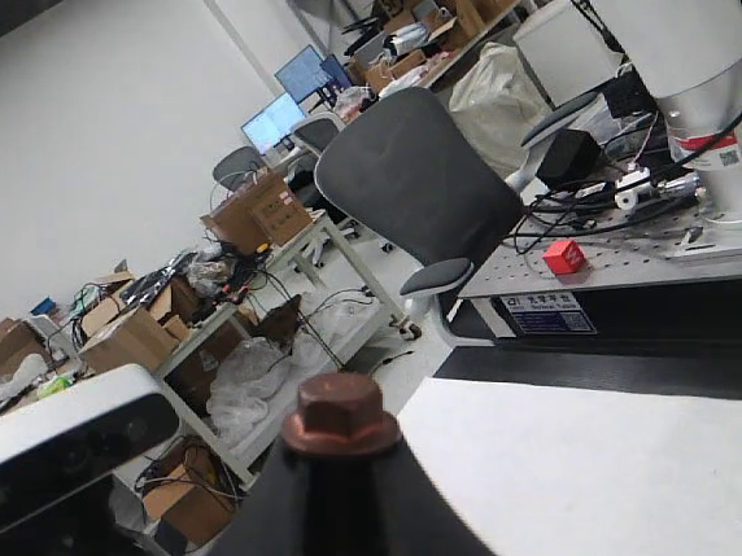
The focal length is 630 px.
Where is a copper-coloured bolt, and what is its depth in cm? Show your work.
Position in the image: (340, 420)
Edge pixels: (339, 373), (341, 455)
Size in pixels = √((341 - 339)² + (455 - 373)²) = 82 px
Real size ≈ 1.4 cm
Depth = focal length × real size / size in pixels = 630 × 1.4 / 82 = 10.8 cm
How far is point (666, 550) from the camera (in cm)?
44.9
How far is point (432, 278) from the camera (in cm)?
105.6
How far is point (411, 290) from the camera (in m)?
1.12
